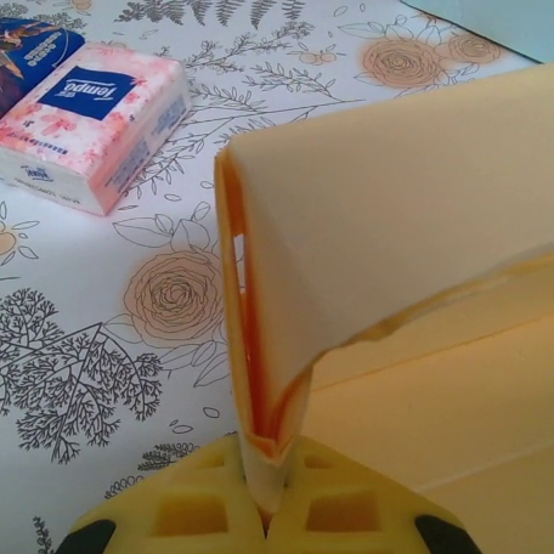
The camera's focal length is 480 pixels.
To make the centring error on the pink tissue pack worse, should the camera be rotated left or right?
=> Right.
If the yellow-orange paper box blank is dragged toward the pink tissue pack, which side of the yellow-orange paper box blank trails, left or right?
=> Right.
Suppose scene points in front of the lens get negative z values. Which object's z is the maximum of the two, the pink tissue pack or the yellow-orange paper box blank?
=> The yellow-orange paper box blank.
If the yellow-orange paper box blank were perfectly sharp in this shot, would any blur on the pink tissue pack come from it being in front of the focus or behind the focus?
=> Behind the focus.
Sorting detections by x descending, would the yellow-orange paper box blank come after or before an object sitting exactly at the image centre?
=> Before.
